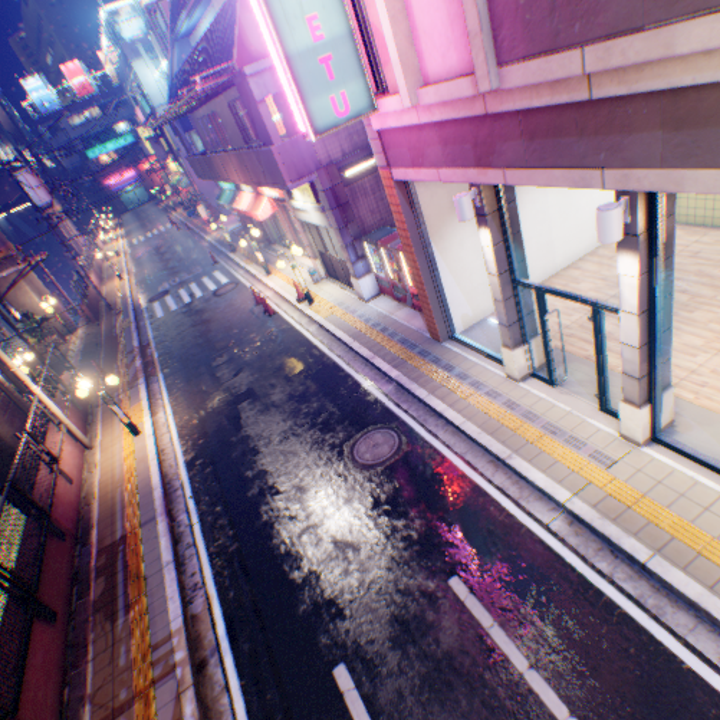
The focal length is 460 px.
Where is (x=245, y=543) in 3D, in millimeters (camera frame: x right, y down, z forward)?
(-2294, 3714, 9110)

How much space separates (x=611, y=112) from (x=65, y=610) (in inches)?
469

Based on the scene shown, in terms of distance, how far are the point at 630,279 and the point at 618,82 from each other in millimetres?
2346

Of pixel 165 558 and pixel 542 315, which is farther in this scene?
pixel 165 558

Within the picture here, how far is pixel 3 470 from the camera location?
47.3 ft

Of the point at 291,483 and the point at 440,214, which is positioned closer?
the point at 291,483

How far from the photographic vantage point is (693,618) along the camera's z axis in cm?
536

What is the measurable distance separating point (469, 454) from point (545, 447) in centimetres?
146

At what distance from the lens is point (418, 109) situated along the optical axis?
7972 millimetres

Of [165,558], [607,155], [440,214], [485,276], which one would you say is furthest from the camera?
[485,276]

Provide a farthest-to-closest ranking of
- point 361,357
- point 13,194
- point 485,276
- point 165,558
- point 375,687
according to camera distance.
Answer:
1. point 13,194
2. point 361,357
3. point 485,276
4. point 165,558
5. point 375,687

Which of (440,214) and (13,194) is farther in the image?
(13,194)

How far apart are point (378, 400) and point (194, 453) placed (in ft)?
17.3

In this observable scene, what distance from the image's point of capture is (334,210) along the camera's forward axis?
14.5 m

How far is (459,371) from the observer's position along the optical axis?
10937 mm

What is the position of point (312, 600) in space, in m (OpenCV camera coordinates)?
(-0.78, 4.05, 7.51)

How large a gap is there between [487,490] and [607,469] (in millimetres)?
1993

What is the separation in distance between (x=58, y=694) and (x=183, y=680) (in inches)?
88.9

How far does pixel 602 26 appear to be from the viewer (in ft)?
15.2

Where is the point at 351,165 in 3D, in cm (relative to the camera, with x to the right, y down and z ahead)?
(-22, -585, 1442)

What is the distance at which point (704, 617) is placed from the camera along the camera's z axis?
531 cm

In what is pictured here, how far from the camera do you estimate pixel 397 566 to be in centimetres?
745

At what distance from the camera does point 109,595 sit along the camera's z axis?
8981mm
